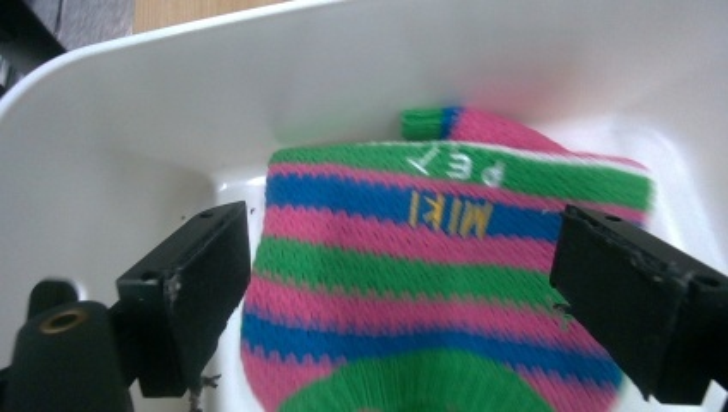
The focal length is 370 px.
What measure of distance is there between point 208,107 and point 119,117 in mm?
32

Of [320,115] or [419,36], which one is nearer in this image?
[419,36]

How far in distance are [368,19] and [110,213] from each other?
0.408 feet

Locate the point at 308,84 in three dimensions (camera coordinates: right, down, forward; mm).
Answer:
(-21, -47, 145)

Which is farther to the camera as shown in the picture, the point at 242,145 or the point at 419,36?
the point at 242,145

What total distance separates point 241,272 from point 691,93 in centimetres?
20.0

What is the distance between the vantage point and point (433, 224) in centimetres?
14.8

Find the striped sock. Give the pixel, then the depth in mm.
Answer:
[430, 284], 150 mm

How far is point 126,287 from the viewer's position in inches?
2.42

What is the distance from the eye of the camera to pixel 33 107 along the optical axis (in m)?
0.12

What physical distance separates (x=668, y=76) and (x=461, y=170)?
4.06 inches

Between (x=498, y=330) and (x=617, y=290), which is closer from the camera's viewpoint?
(x=617, y=290)

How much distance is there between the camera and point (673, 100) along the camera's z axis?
0.557ft

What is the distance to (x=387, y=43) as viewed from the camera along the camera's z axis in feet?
0.43

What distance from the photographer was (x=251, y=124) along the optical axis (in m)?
0.16

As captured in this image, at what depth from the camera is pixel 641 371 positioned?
0.224 feet

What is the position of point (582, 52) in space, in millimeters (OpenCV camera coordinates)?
(85, -60, 144)

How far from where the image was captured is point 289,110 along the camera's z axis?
0.16 meters
